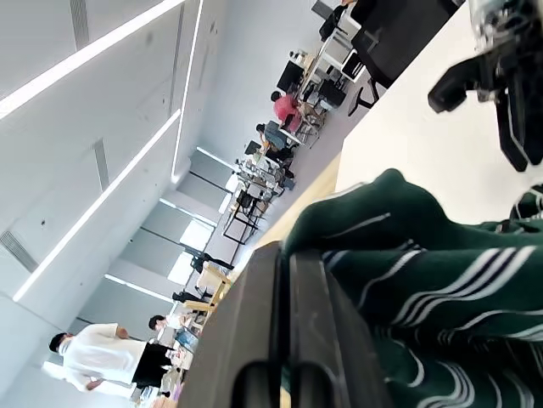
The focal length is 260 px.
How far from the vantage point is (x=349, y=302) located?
0.226 feet

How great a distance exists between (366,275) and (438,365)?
44 millimetres

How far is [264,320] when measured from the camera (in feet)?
0.202

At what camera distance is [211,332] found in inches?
2.51

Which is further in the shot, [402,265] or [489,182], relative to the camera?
[489,182]

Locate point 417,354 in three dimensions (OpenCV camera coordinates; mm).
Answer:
(53, 50, 97)

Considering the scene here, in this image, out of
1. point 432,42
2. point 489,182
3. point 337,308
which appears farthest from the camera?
point 432,42

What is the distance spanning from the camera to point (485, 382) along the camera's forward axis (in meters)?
0.098

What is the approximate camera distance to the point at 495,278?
8.3cm

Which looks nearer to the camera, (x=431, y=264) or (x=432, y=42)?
(x=431, y=264)

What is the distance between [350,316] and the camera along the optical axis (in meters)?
0.063

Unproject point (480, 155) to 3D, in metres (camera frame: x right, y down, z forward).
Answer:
(0.260, -0.085, 0.328)

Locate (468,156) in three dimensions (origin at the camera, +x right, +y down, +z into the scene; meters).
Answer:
(0.256, -0.087, 0.343)

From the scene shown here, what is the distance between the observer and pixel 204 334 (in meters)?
0.064

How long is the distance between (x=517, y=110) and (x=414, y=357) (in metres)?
0.250

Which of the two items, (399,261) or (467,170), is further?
(467,170)

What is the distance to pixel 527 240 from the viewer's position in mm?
95

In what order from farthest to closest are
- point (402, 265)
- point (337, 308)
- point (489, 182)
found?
1. point (489, 182)
2. point (402, 265)
3. point (337, 308)

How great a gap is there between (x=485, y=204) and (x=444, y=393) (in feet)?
0.923

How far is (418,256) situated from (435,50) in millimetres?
655

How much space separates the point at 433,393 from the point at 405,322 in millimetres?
25

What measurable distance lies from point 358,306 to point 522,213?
0.254 metres

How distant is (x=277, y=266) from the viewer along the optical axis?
80 millimetres
